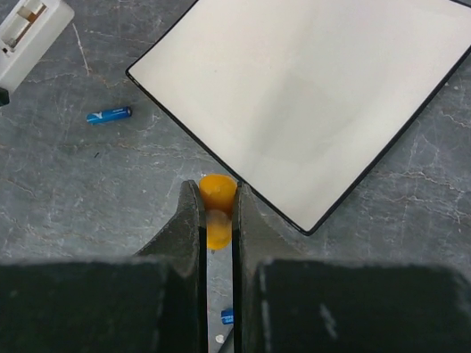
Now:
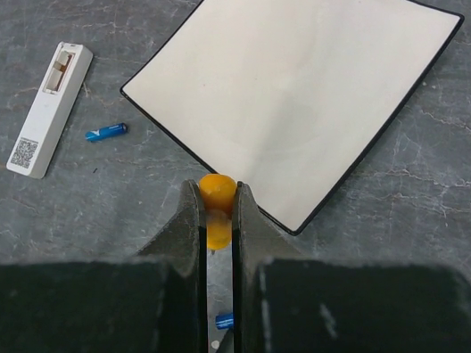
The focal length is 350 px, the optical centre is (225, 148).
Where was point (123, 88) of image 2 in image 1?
[129, 70]
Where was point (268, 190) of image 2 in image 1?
[280, 186]
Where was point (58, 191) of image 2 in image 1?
[56, 174]
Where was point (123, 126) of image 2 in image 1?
[127, 109]
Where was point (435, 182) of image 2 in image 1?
[451, 186]
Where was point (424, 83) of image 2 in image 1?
[446, 83]
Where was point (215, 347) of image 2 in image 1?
[220, 341]
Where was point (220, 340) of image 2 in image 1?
[226, 334]
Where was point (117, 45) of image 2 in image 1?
[121, 22]
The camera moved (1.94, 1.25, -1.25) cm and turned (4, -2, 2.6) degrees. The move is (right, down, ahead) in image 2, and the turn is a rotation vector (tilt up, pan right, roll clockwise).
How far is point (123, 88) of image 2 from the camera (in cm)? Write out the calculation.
Match in image 1: (129, 70)
Lens distortion: small
Corrected for the turn = (129, 70) rotated by (-4, 2, -2.6) degrees = (140, 100)
Disparity in x = 140 - 123 = 17 px
Pixels from centre = 140 - 225 = -85 px
Depth = (focal length * move right - pixels from centre * move ahead) / disparity = (350 * 1.94 - (-85) * (-1.25)) / 17 = (679 - 106.25) / 17 = 572.75 / 17 = 33.7 cm
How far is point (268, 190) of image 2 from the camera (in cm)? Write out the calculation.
Match in image 1: (280, 186)
Lens distortion: small
Corrected for the turn = (280, 186) rotated by (-4, 2, -2.6) degrees = (295, 208)
Disparity in x = 295 - 268 = 27 px
Pixels from centre = 295 - 225 = 70 px
Depth = (focal length * move right - pixels from centre * move ahead) / disparity = (350 * 1.94 - 70 * (-1.25)) / 27 = (679 - (-87.5)) / 27 = 766.5 / 27 = 28.4 cm
